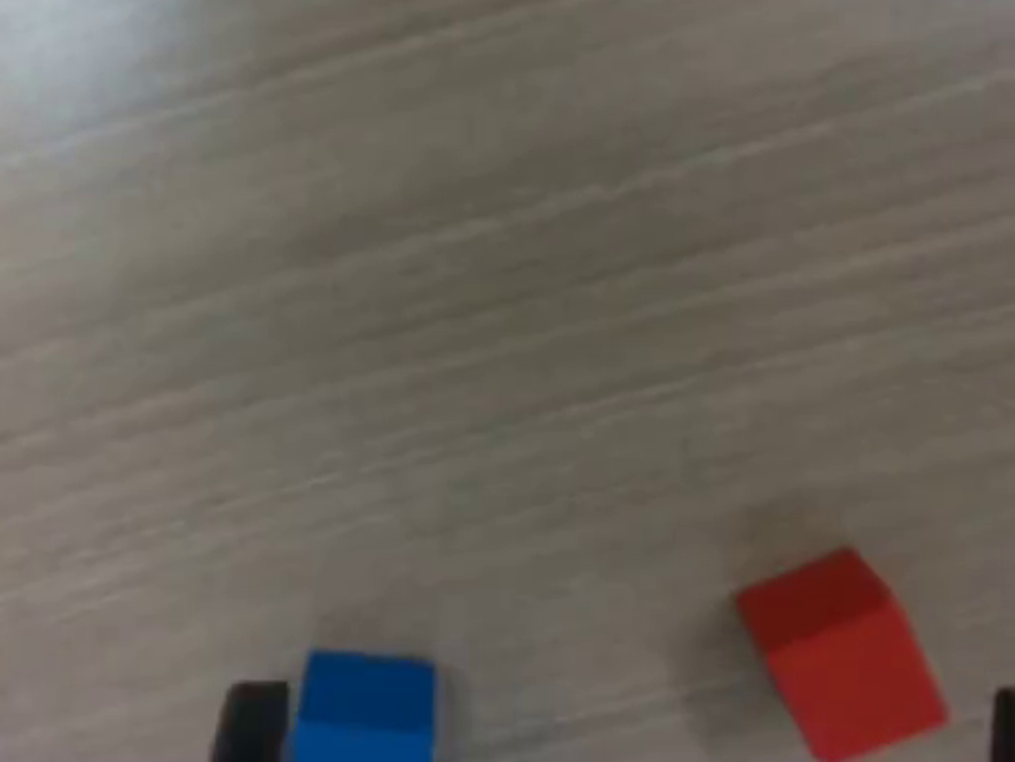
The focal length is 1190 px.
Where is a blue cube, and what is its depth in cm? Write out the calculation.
Location: (369, 708)
Edge pixels: (300, 707), (434, 707)
Apparent size = 434 - 300 = 134 px
Physical size ≈ 2.5 cm
Distance from the camera = focal length × physical size / apparent size = 1190 × 2.5 / 134 = 22.2 cm
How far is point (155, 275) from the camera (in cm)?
23.5
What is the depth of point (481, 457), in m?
0.239
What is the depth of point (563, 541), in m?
0.241
